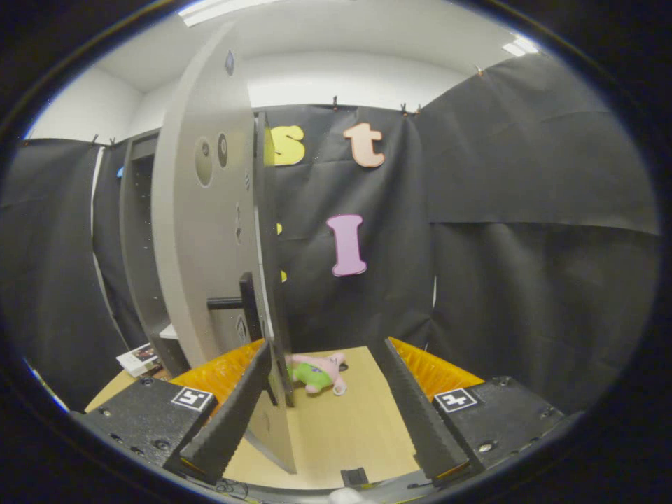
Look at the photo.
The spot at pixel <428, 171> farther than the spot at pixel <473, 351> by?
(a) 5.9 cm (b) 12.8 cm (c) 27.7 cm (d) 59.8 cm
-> (c) 27.7 cm
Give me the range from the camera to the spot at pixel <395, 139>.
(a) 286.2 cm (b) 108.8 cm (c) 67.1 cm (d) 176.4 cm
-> (b) 108.8 cm
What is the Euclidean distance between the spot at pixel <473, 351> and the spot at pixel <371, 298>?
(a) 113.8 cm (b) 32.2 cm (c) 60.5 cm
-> (c) 60.5 cm
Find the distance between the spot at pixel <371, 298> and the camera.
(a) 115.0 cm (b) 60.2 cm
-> (a) 115.0 cm
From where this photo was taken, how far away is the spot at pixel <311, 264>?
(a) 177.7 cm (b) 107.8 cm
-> (b) 107.8 cm
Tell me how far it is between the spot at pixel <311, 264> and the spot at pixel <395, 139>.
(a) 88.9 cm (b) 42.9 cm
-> (a) 88.9 cm
